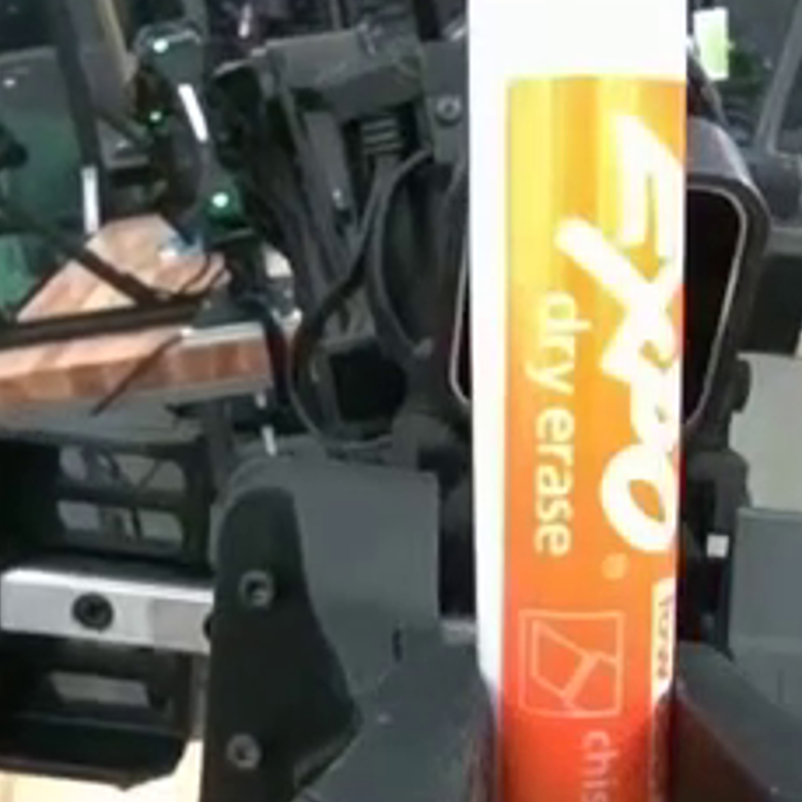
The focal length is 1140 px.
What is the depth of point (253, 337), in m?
1.396
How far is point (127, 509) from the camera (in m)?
0.173
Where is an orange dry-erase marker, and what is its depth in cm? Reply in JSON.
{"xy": [576, 492], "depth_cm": 9.0}
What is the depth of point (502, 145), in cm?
8.9
